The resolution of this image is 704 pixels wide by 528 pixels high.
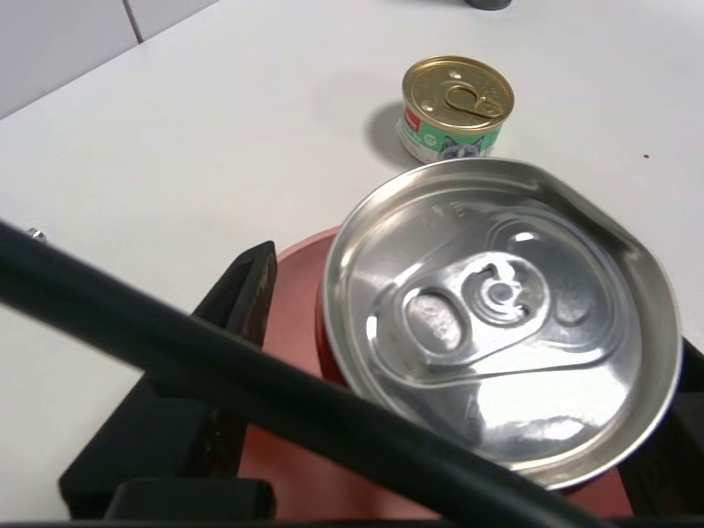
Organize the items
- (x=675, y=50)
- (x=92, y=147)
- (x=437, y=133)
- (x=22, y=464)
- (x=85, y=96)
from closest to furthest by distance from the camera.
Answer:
(x=22, y=464) < (x=437, y=133) < (x=92, y=147) < (x=85, y=96) < (x=675, y=50)

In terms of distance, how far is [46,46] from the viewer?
29.9 centimetres

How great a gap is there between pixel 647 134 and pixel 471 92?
0.14 m

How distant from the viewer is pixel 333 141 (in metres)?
0.30

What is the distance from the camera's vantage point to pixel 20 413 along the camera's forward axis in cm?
20.9

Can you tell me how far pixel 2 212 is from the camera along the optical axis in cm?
26.6

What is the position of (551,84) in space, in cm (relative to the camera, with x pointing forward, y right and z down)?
(33.7, 14.5, -13.1)

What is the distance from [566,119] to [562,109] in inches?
0.41

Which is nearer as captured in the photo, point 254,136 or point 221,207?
point 221,207

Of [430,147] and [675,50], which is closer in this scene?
[430,147]

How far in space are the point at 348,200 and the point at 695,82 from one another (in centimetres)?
29.0

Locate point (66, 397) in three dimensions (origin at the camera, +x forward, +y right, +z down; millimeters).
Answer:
(213, -126, 59)

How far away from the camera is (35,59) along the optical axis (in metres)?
0.30

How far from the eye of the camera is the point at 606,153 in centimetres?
30.1

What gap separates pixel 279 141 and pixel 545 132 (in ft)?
0.58

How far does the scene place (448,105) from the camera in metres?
0.27

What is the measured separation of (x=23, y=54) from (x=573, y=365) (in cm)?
34.7

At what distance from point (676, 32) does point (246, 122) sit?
0.36 meters

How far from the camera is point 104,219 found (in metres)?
0.27

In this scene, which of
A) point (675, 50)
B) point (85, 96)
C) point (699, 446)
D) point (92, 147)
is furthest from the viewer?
point (675, 50)

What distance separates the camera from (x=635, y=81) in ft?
1.12

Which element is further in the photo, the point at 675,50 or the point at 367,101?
the point at 675,50

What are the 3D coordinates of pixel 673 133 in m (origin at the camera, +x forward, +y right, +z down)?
(0.313, 0.222, -0.090)
